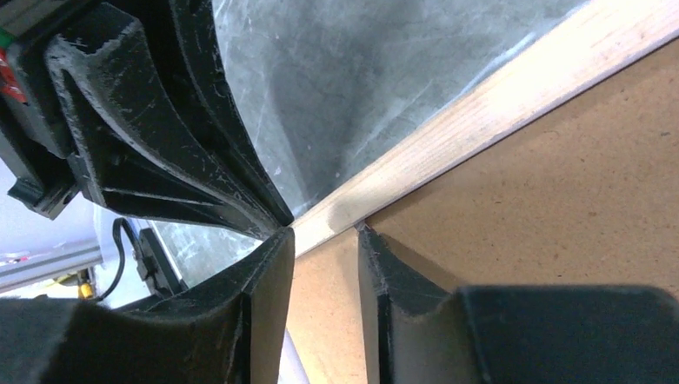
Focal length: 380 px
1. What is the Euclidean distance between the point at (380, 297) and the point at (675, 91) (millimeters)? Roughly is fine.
82
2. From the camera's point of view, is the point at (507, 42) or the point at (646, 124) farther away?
point at (507, 42)
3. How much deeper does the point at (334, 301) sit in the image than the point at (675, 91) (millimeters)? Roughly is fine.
101
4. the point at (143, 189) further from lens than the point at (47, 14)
yes
